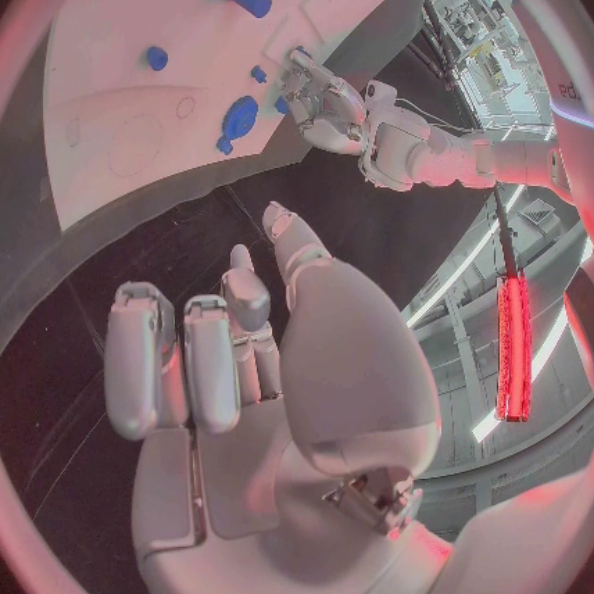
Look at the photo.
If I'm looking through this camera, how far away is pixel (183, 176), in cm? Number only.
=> 23.3
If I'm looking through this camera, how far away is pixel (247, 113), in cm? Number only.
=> 21.1
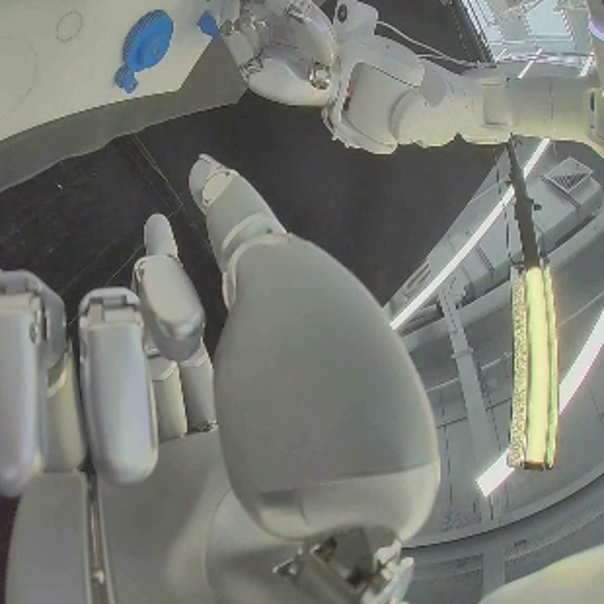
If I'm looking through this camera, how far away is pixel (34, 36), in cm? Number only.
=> 7.1
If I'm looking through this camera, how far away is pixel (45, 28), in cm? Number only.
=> 7.6
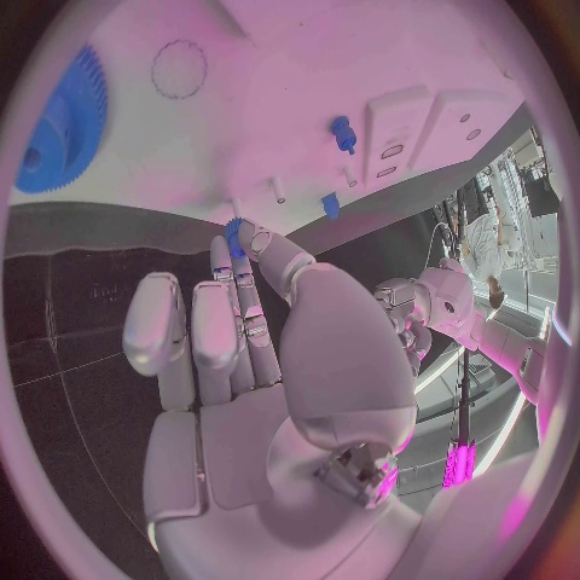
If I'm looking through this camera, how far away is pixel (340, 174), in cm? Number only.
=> 15.6
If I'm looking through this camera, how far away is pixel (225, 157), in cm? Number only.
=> 9.2
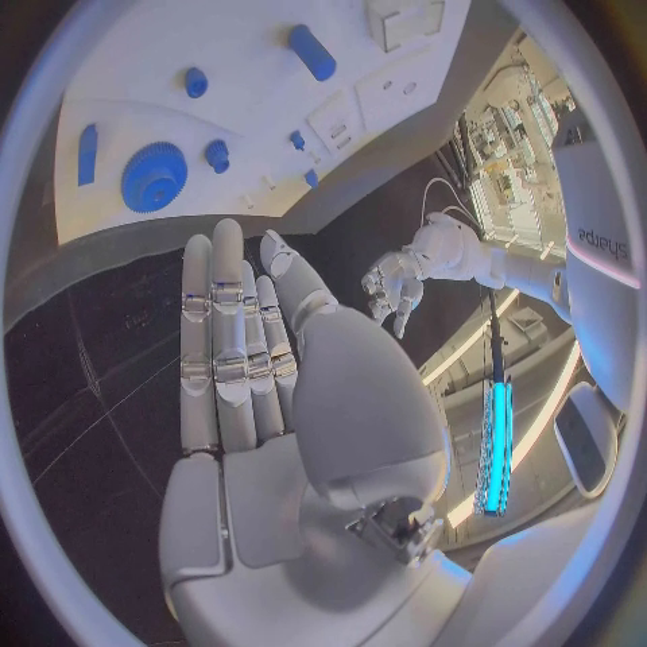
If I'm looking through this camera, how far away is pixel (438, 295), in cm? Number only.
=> 111.0
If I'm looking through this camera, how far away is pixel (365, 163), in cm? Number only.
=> 37.6
